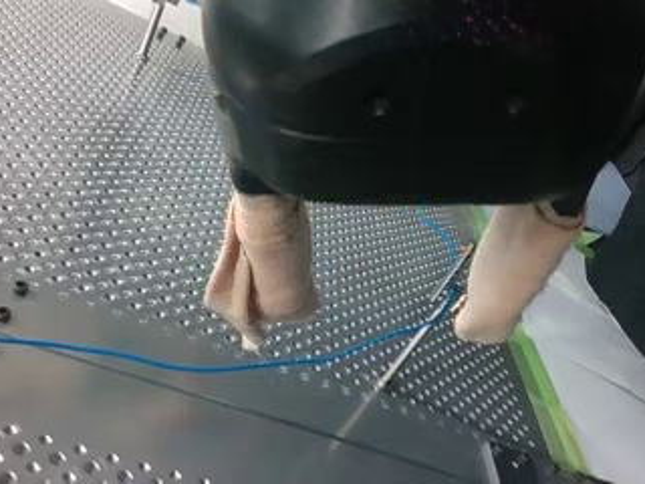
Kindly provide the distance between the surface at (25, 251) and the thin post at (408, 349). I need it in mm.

Approximately 320 millimetres.

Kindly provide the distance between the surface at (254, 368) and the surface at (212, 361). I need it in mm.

Approximately 36 millimetres.

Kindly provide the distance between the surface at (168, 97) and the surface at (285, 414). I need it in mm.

Approximately 503 millimetres.

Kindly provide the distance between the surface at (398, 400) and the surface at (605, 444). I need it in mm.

Approximately 284 millimetres.

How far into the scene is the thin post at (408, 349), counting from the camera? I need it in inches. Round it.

It's about 21 inches away.

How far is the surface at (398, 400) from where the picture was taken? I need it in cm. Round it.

55 centimetres from the camera.

